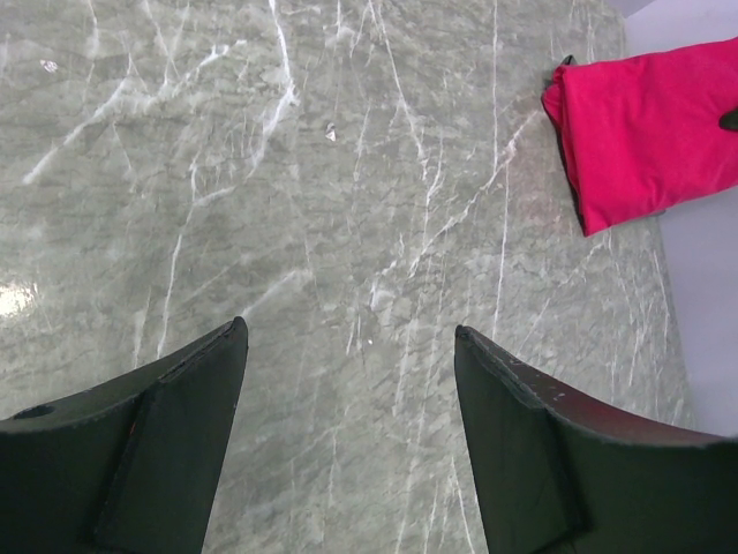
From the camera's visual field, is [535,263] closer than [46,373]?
No

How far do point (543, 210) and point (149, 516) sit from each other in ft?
1.639

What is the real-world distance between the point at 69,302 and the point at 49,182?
0.209 ft

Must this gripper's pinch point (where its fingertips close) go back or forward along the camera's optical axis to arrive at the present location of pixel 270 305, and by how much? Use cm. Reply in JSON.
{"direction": "forward", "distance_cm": 14.7}

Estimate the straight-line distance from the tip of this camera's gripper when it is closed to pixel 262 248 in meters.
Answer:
0.167

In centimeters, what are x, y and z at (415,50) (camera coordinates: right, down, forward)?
(4.5, -21.2, 41.5)

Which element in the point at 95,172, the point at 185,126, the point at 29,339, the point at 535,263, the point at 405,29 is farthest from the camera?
the point at 535,263

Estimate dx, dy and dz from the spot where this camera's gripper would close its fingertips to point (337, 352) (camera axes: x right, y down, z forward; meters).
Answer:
(-0.016, 0.034, 0.173)

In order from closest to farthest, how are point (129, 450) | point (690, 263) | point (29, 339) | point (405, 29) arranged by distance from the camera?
1. point (129, 450)
2. point (29, 339)
3. point (405, 29)
4. point (690, 263)

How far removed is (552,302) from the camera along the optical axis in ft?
1.615

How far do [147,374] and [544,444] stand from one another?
81 mm

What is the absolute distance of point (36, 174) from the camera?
0.753ft

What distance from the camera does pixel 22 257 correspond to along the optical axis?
222 millimetres

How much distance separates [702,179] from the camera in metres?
0.515

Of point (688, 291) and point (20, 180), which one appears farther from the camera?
point (688, 291)

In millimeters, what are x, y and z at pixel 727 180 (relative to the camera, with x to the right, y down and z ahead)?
(414, -114, 514)

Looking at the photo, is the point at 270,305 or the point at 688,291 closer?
the point at 270,305

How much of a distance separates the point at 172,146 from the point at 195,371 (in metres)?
0.211

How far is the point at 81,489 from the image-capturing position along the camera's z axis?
0.213ft

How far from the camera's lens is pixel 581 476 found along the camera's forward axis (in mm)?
61

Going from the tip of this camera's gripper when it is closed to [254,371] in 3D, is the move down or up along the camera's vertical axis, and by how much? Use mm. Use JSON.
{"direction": "down", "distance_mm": 40}

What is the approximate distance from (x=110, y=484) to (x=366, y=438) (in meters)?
0.271

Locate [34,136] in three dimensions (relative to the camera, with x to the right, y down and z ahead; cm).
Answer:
(-17.3, -7.4, 23.1)

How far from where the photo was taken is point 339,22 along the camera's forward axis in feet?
1.196

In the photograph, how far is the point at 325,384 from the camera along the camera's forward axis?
1.026 feet

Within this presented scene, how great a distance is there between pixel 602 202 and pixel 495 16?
24.4 cm

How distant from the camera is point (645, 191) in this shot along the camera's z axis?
1.716 ft
